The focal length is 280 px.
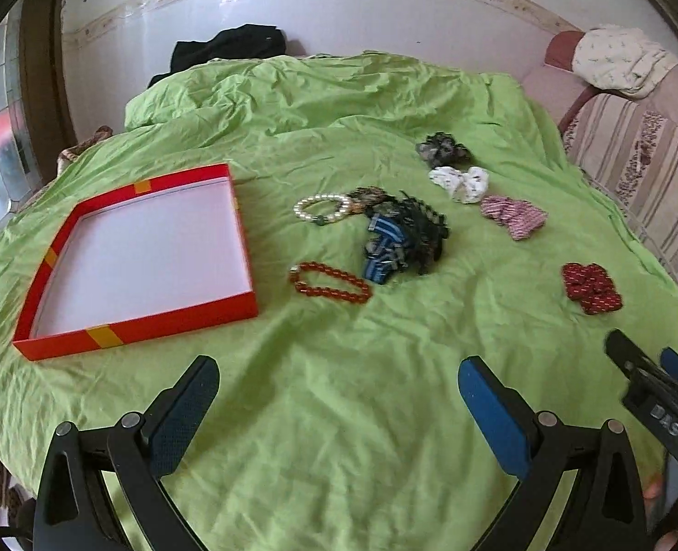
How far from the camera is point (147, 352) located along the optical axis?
7.19 inches

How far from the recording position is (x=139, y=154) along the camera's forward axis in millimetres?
439

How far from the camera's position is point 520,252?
0.999 feet

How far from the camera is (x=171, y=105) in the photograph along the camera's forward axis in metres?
0.519

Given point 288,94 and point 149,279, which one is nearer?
point 149,279

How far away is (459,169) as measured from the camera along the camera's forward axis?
472 millimetres

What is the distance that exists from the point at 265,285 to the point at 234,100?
516 millimetres

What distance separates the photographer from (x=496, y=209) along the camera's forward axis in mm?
334

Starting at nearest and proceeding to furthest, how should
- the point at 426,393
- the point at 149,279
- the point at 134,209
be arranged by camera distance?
the point at 426,393
the point at 149,279
the point at 134,209

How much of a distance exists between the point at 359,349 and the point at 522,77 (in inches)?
43.20

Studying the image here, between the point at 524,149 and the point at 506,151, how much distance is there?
5.5 cm

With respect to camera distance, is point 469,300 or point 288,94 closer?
point 469,300

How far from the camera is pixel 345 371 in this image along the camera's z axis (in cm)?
18.7

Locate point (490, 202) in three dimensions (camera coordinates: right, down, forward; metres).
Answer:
(0.210, -0.102, 0.344)

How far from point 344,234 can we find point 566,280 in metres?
0.276

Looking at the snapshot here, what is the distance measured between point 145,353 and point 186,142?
480 mm

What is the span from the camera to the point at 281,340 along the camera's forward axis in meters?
0.201

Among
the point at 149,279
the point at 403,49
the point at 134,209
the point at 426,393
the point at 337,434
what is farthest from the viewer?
the point at 403,49

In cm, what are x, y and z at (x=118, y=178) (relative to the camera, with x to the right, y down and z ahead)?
(-42.5, -18.7, 40.1)

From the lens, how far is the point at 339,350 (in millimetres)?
203

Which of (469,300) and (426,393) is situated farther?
(469,300)

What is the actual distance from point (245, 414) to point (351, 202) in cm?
25.9

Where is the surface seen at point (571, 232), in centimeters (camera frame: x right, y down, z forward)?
(37.6, -6.9, 34.0)
